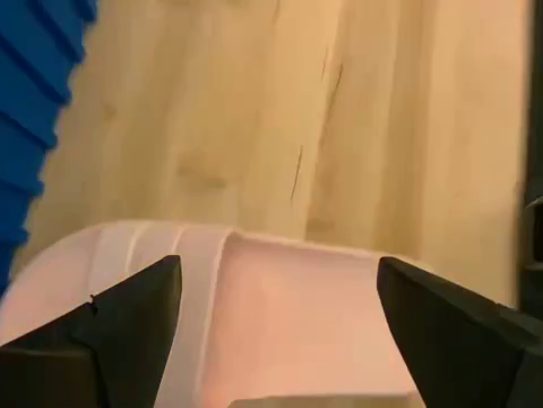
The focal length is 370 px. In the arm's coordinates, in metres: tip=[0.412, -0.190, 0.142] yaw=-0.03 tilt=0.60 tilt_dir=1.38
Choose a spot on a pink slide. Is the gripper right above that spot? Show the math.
Pink slide: pixel (283, 334)
Going straight down, the gripper lands at: (245, 285)
Offset right in the picture ≈ 0.022 m
Offset up in the picture ≈ -0.028 m
Picture right, in the arm's axes = (cos(yaw), sin(yaw)) = (cos(-0.03), sin(-0.03)) = (1.000, -0.030)
Picture up, in the arm's axes = (-sin(yaw), cos(yaw)) = (0.030, 1.000)
Move = offset right * picture right + offset up * picture up = 0.022 * (1.000, -0.030) + (-0.028) * (0.030, 1.000) = (0.021, -0.029) m
Goal = tip + move = (0.412, -0.190) + (0.021, -0.029) = (0.433, -0.219) m
Length of the move = sqrt(0.021^2 + (-0.029)^2) = 0.036 m
Lined up (within 0.02 m)? 0.036 >= 0.02, so no
